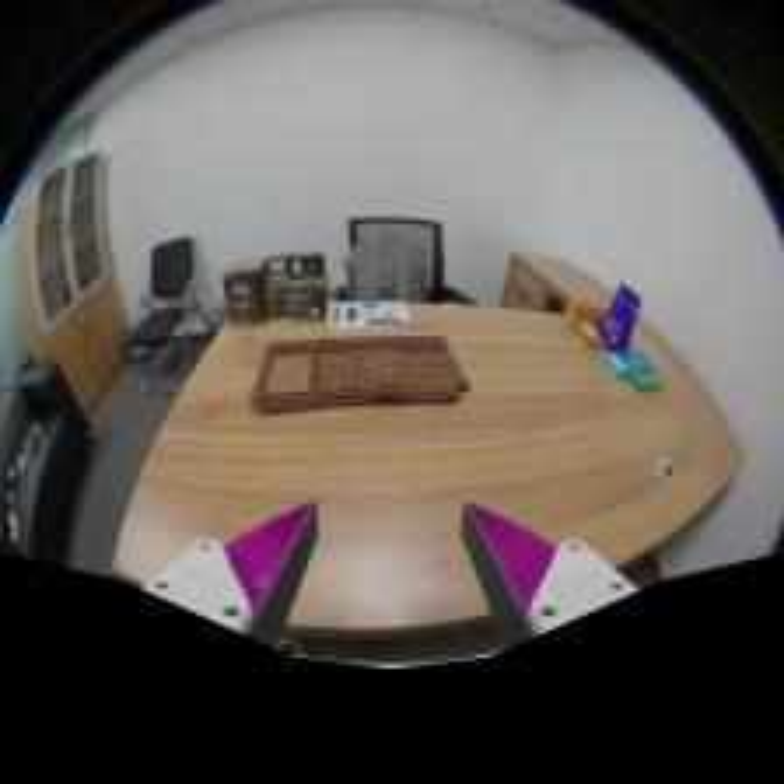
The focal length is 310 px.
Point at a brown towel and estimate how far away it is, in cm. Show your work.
Position in the image: (362, 372)
Edge pixels: (258, 378), (461, 365)
Apparent size = √((461 − 258)² + (378 − 365)²) = 203 px
Real size ≈ 37.4 cm
Distance = focal length × real size ÷ apparent size = 310 × 37.4 ÷ 203 = 57.1 cm
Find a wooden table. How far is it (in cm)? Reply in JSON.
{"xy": [421, 456], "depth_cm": 42.5}
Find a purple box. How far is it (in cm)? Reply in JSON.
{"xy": [624, 316], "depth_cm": 64.7}
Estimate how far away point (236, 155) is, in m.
1.174
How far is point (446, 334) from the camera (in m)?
0.689
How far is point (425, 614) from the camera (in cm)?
25.5
